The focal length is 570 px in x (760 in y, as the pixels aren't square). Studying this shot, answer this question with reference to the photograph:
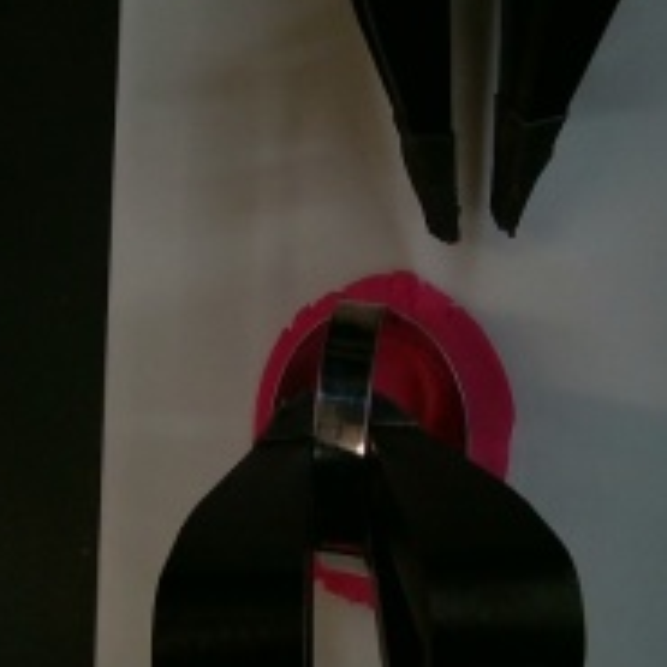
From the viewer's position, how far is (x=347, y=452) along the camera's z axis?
107 mm

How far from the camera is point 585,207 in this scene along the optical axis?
20.6cm

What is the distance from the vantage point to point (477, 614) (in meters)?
0.071

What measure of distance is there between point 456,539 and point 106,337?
184mm

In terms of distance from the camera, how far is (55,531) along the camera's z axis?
218 mm

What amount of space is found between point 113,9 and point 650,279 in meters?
0.230

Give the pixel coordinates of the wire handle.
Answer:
(344, 398)

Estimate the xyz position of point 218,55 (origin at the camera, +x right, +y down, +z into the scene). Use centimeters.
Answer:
(-4.8, -8.6, 23.4)

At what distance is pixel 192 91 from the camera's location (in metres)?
0.233

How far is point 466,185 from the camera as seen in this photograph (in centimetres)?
21.3

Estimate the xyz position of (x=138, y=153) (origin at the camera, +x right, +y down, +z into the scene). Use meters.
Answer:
(-0.082, -0.057, 0.233)

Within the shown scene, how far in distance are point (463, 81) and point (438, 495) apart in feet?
0.528

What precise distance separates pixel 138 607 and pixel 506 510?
0.563 ft

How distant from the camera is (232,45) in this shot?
0.234 metres

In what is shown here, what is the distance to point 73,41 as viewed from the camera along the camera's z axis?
245mm
